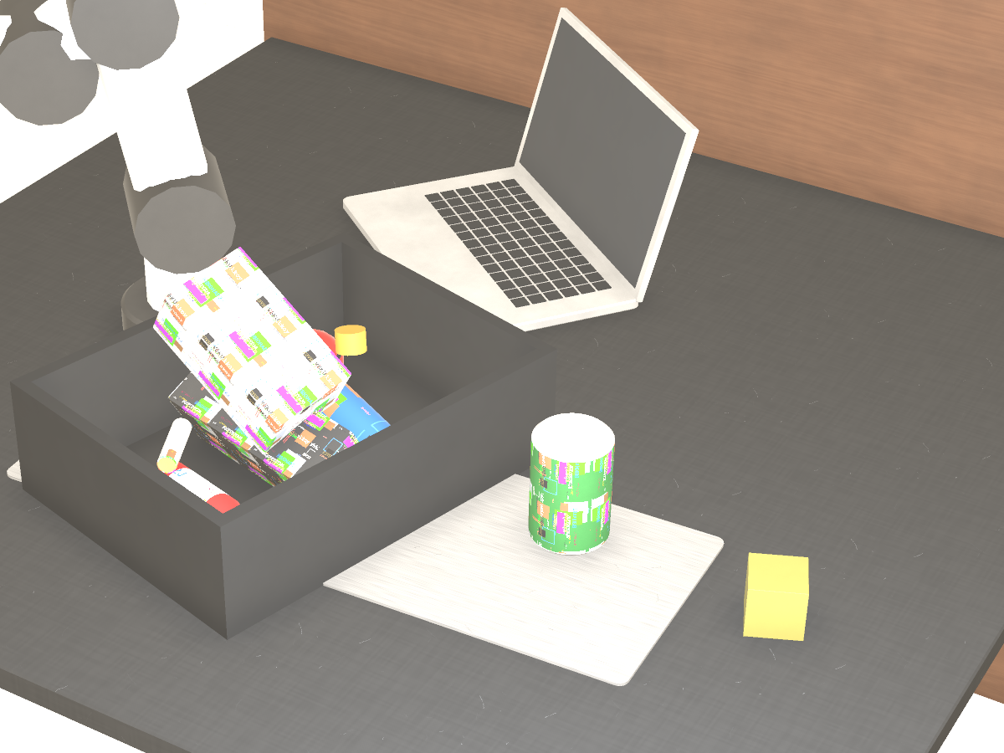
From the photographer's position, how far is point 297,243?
2469 mm

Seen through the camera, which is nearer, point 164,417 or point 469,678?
point 469,678

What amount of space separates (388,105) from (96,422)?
81.0 centimetres

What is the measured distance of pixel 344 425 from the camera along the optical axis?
2.076 meters

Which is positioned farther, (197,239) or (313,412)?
(197,239)

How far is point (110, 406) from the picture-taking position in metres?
2.094

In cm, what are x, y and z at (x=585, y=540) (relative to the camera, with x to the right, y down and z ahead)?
(7.4, 14.7, 199.2)

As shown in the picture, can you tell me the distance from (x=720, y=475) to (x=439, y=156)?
0.702 metres

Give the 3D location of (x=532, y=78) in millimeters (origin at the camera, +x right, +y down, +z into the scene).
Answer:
(38, -367, 2742)

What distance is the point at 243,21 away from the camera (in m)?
4.529

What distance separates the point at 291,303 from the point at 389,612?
16.15 inches

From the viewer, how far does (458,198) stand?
8.324 ft

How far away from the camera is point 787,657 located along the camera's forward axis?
1.896 m

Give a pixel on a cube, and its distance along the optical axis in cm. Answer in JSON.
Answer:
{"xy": [776, 596], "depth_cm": 189.1}

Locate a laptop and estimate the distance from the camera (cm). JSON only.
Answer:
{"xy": [554, 199], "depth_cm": 252.2}

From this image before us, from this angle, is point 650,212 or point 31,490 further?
point 650,212

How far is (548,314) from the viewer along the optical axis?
2.332 metres

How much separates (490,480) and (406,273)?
238mm

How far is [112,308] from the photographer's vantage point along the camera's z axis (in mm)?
2347
